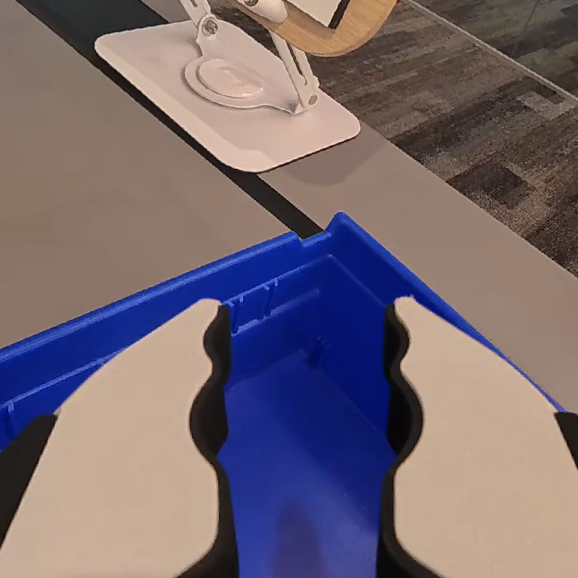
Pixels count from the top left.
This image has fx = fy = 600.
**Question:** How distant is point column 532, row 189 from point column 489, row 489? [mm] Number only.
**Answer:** 2105

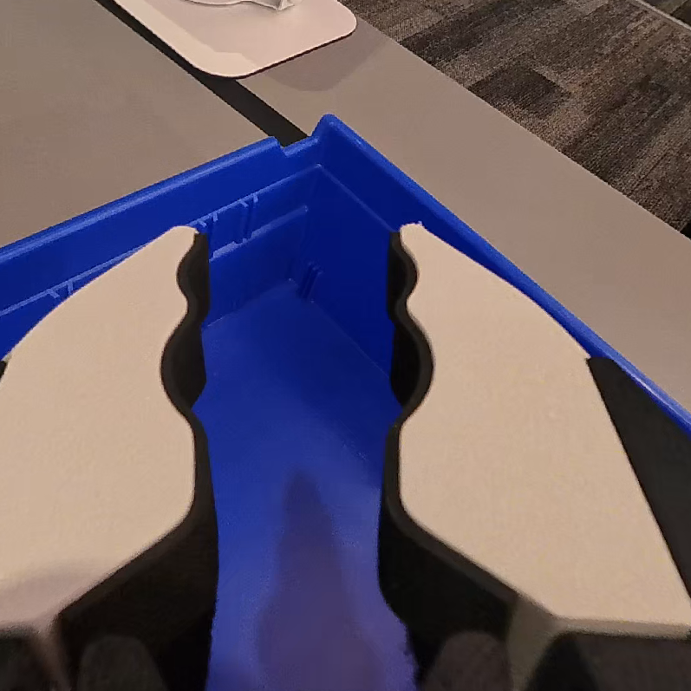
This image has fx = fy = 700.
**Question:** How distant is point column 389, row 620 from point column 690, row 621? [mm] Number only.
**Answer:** 245

